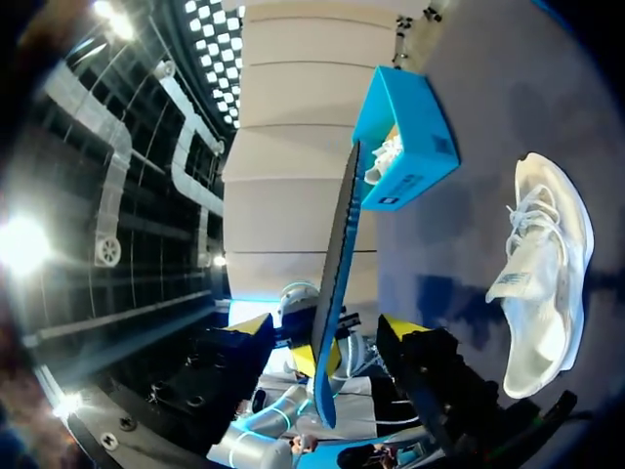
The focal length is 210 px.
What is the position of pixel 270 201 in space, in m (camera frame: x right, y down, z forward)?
(-0.507, -0.352, 1.811)

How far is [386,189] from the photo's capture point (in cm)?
50.1

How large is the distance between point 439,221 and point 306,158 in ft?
5.403

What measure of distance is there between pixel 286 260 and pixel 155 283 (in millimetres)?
3833

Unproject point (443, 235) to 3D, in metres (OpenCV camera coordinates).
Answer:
(0.274, -0.010, 0.427)

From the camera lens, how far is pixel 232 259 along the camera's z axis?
6.133ft

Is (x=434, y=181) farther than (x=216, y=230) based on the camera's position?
No

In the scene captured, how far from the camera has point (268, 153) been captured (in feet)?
6.034

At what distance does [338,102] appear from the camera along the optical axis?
6.233 feet

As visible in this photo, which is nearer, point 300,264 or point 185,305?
point 300,264

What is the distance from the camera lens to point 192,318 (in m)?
4.378

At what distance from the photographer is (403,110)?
34.7 centimetres

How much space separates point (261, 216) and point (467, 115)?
1.776m

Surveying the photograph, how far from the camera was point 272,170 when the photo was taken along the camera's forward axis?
70.06 inches

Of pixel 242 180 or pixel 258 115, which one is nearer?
pixel 242 180

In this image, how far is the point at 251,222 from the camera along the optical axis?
182.7 cm

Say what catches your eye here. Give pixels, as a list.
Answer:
- insole [337, 283]
- shoe [542, 275]

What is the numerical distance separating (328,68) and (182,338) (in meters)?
6.144
